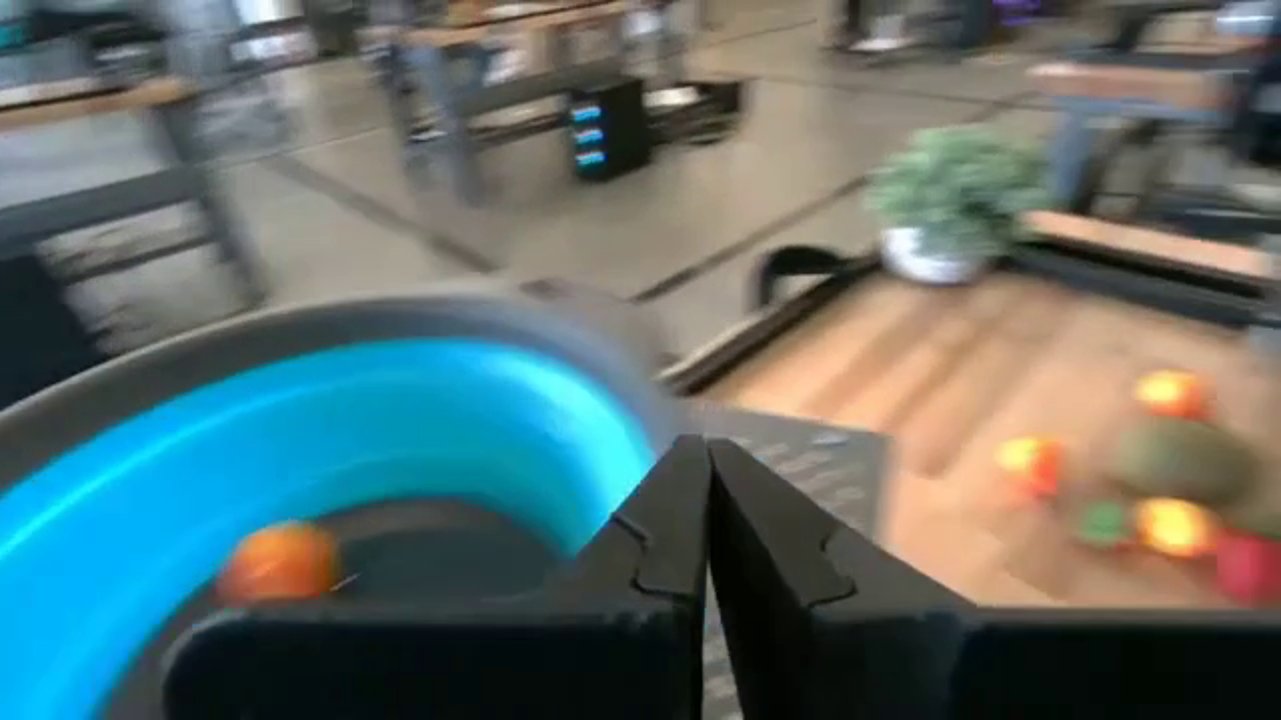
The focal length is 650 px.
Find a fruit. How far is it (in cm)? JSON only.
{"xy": [283, 567], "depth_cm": 20.2}
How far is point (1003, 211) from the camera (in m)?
0.584
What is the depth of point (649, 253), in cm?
296.1
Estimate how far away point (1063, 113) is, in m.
1.524
